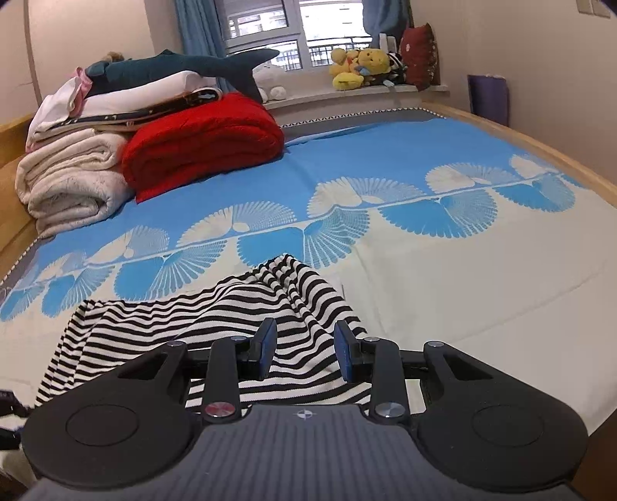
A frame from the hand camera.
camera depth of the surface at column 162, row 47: 1.085 m
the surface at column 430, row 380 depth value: 0.073 m
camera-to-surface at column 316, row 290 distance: 0.332 m
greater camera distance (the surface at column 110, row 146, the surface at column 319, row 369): The surface at column 110, row 146
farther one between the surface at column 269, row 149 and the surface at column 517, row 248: The surface at column 269, row 149
